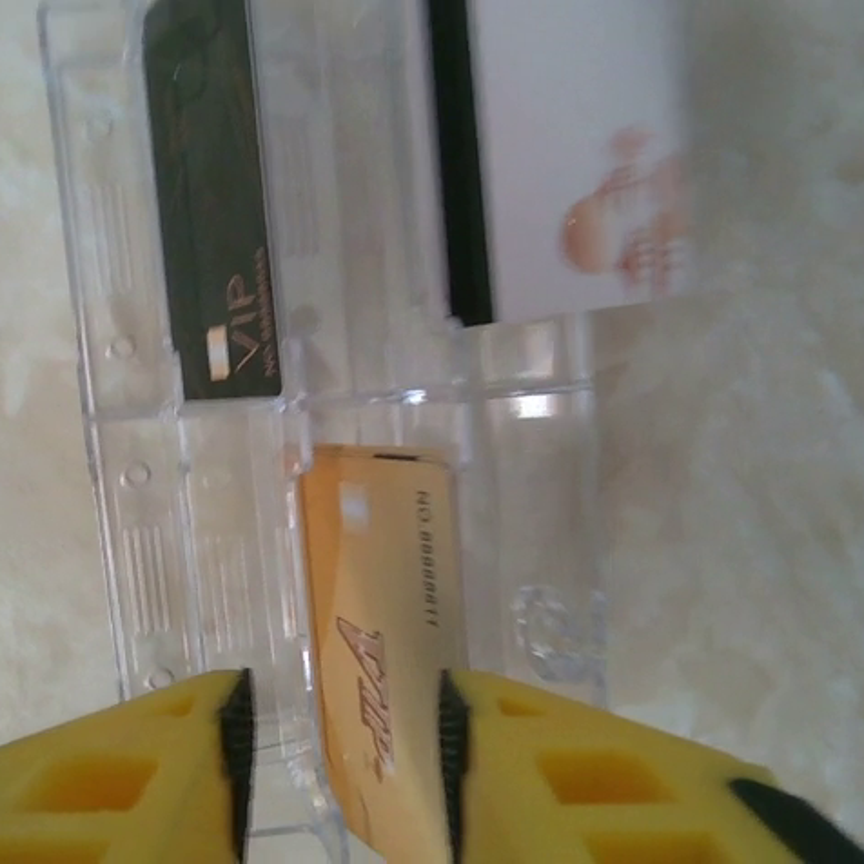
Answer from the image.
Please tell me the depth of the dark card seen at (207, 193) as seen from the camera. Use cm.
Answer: Around 14.9 centimeters.
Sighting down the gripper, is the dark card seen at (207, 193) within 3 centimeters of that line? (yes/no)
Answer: No
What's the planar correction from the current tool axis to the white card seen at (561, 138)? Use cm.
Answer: Aligning the claw with the white card seen at (561, 138) in the gripper's own frame takes 3.5 centimeters to the right and 6.6 centimeters up.
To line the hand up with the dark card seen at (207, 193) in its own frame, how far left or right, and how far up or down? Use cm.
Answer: The in-plane displacement from the gripper axis to the dark card seen at (207, 193) amounts to 2.9 centimeters to the left and 5.3 centimeters up.
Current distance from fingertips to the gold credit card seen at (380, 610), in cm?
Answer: approx 4.5 centimeters
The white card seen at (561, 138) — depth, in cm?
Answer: The white card seen at (561, 138) sits about 11.5 centimeters away.
